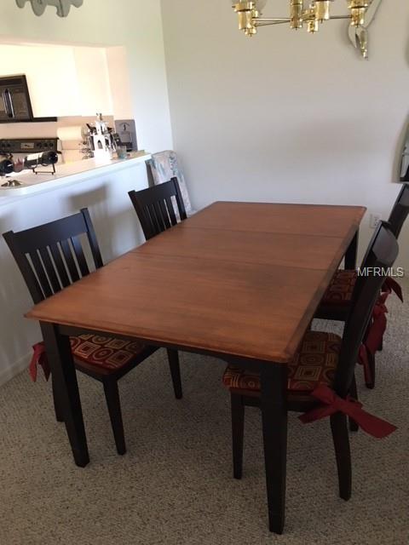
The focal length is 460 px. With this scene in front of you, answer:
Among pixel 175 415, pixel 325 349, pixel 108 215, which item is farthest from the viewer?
pixel 108 215

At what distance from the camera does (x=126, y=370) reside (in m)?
1.79

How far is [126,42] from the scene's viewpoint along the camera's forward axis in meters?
3.18

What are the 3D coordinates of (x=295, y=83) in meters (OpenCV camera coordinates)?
(0.65, -1.35, 3.28)

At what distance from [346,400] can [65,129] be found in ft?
9.95

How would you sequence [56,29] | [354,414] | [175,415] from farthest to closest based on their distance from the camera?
[56,29]
[175,415]
[354,414]

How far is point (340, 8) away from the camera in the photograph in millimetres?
2986

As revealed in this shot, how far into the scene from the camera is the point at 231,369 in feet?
5.36

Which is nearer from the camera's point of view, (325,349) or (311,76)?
(325,349)

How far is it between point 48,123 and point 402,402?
334 centimetres

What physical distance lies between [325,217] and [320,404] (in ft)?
3.93

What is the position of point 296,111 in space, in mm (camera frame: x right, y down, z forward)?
(672, -1178, 3354)

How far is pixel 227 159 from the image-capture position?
371 cm

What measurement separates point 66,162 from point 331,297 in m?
2.62

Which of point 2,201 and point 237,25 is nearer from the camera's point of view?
point 2,201

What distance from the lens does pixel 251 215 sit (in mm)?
2512

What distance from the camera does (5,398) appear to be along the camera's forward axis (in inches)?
91.4

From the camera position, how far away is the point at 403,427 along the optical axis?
197cm

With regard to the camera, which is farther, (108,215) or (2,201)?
(108,215)

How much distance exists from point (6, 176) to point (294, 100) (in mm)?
2048

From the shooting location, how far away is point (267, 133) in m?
3.50

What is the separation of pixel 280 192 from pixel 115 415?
2372mm

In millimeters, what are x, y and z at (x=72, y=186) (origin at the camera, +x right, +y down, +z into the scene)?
(-797, -520, 2750)
